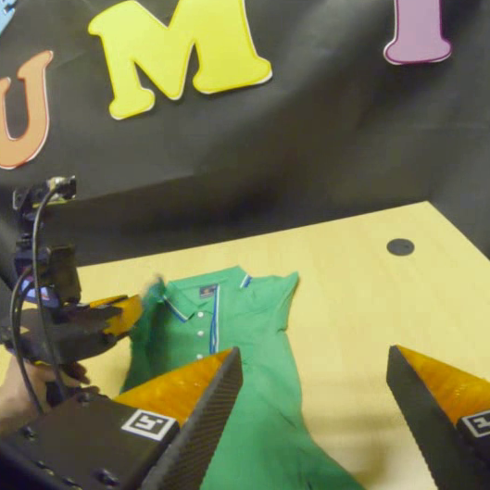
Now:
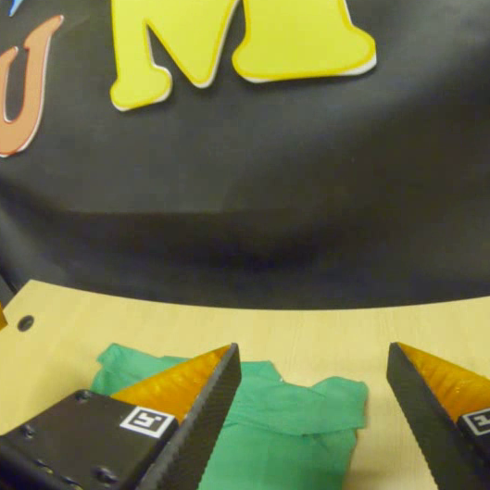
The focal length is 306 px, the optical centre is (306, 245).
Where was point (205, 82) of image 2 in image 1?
[177, 96]
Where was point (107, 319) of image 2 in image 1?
[113, 279]
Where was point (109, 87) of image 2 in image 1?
[108, 104]
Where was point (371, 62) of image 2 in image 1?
[269, 75]
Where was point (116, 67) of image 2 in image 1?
[112, 90]
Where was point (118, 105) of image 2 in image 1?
[115, 116]
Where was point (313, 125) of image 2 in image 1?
[242, 116]
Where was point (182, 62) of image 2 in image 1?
[160, 85]
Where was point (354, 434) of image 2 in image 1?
[300, 291]
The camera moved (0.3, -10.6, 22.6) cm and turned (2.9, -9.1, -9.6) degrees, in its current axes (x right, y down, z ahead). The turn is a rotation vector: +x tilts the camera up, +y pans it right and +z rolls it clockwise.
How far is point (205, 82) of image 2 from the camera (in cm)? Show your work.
Same point in image 1: (177, 96)
Lens distortion: too large to triangulate
Depth ~ 28.3 cm
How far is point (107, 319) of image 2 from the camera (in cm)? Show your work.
Same point in image 1: (113, 279)
Lens distortion: too large to triangulate
Depth ~ 43.2 cm
